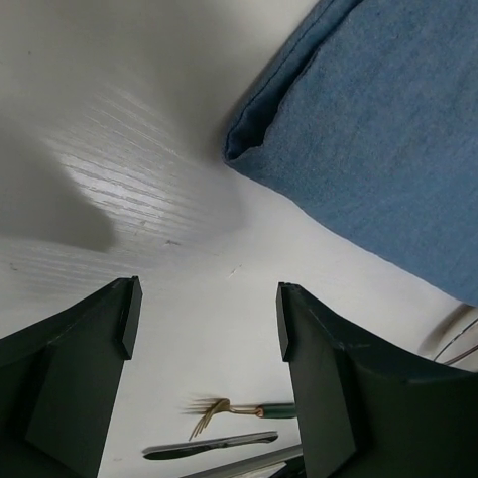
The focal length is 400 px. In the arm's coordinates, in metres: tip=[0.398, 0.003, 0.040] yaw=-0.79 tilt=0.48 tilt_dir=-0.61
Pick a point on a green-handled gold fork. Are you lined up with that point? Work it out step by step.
Green-handled gold fork: at (207, 407)
Where the gripper would land: (178, 243)
Offset right in the image ≈ 0.011 m
Offset up in the image ≈ -0.199 m
Image right, in the arm's axes = (cos(yaw), sin(yaw)) = (cos(-0.79), sin(-0.79)) = (0.704, -0.710)
Image up, in the arm's axes = (-sin(yaw), cos(yaw)) = (0.710, 0.704)
Move = offset right × image right + offset up × image up = 0.011 × (0.704, -0.710) + (-0.199) × (0.710, 0.704) = (-0.134, -0.148) m
Target = tip + move = (0.398, 0.003) + (-0.134, -0.148) = (0.264, -0.145) m
Length of the move = √((-0.134)² + (-0.148)²) = 0.200 m
Lined up (within 0.02 m)? 0.200 ≥ 0.02, so no
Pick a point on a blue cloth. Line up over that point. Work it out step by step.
Blue cloth: at (393, 118)
Where the gripper would land: (178, 243)
Offset right in the image ≈ 0.090 m
Offset up in the image ≈ 0.041 m
Image right, in the arm's axes = (cos(yaw), sin(yaw)) = (cos(-0.79), sin(-0.79)) = (0.704, -0.710)
Image up, in the arm's axes = (-sin(yaw), cos(yaw)) = (0.710, 0.704)
Move = offset right × image right + offset up × image up = 0.090 × (0.704, -0.710) + 0.041 × (0.710, 0.704) = (0.092, -0.035) m
Target = tip + move = (0.398, 0.003) + (0.092, -0.035) = (0.490, -0.032) m
Length of the move = √(0.092² + (-0.035)²) = 0.098 m
Lined up before moving (within 0.02 m)? 0.098 ≥ 0.02, so no
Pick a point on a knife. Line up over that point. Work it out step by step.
Knife: at (175, 451)
Where the gripper would land: (178, 243)
Offset right in the image ≈ -0.022 m
Offset up in the image ≈ -0.261 m
Image right, in the arm's axes = (cos(yaw), sin(yaw)) = (cos(-0.79), sin(-0.79)) = (0.704, -0.710)
Image up, in the arm's axes = (-sin(yaw), cos(yaw)) = (0.710, 0.704)
Move = offset right × image right + offset up × image up = -0.022 × (0.704, -0.710) + (-0.261) × (0.710, 0.704) = (-0.201, -0.168) m
Target = tip + move = (0.398, 0.003) + (-0.201, -0.168) = (0.197, -0.165) m
Length of the move = √((-0.201)² + (-0.168)²) = 0.262 m
Lined up before moving (within 0.02 m)? 0.262 ≥ 0.02, so no
